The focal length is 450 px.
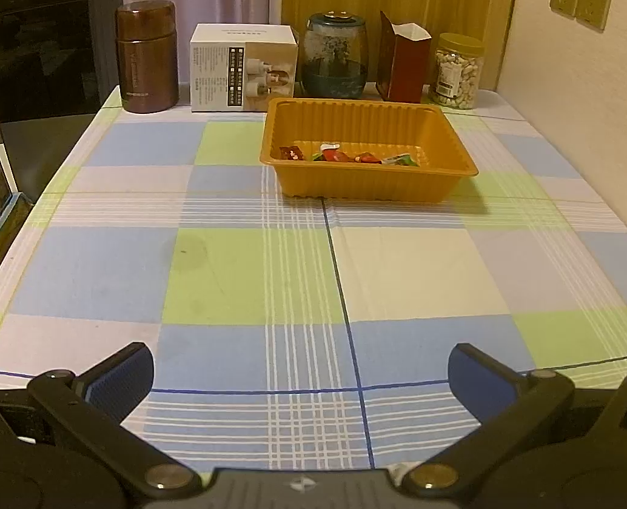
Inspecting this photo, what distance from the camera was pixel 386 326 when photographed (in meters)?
0.422

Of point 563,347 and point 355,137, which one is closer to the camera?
point 563,347

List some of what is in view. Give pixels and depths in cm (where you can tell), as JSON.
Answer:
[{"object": "black appliance", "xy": [47, 36], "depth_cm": 79.5}, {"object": "orange plastic tray", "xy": [459, 160], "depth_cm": 56.6}, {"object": "brown canister", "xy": [147, 57], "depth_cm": 68.0}, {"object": "red carton", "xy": [402, 60], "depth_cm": 75.0}, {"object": "glass jar", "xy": [335, 54]}, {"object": "white box", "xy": [244, 66], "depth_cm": 70.8}]

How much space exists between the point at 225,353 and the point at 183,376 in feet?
0.141

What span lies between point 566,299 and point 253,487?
1.624 feet

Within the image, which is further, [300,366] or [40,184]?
[40,184]

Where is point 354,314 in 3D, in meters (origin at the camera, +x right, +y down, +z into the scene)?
(0.039, 0.057, 0.432)

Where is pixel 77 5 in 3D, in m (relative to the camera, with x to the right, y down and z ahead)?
(-0.502, -0.528, 0.764)

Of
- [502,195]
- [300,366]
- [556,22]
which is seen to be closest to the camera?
[300,366]

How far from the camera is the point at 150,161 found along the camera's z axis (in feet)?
2.039

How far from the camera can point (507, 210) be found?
0.582 metres

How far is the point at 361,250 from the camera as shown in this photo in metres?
0.503

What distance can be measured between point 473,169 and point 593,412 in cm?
49.3

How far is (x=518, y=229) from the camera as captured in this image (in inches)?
21.76

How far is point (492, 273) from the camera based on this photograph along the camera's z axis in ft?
1.589

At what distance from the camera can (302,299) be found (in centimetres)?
44.3

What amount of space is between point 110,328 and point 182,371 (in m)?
0.087

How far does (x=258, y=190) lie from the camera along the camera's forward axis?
58.3 centimetres
